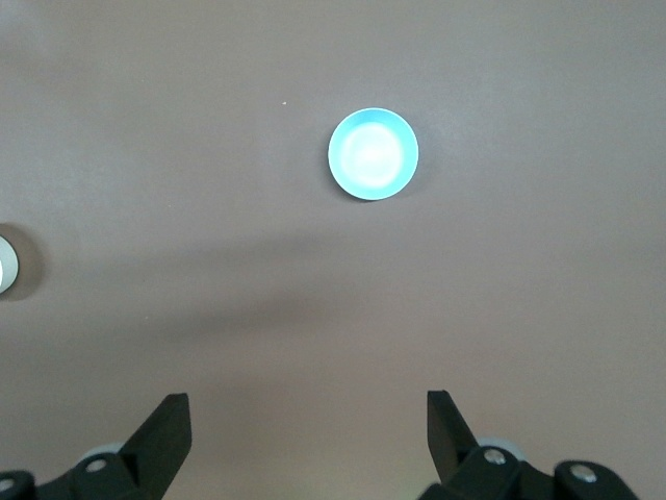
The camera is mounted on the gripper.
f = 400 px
Input: Tell me how far into the scene pixel [125, 440] sits, measured from the camera.
Output: 0.654 meters
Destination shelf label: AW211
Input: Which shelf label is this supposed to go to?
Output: AW211
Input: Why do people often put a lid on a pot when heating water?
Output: A lid keeps heat and steam in, so the water boils sooner.
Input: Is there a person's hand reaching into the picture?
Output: No, there's no human hand in view.
Input: camera to pixel [41, 271] distance pls
Output: 0.610 meters
Input: How far into the scene is pixel [555, 293], counting from the camera?
Output: 0.602 meters
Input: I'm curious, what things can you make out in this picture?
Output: Light blue bowl, pale round object, black gripper fingers
Input: Distance of the blue bowl at pixel [373, 153] from the lens?
Output: 0.573 meters
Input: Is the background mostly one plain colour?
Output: Yes, mostly greyish-beige
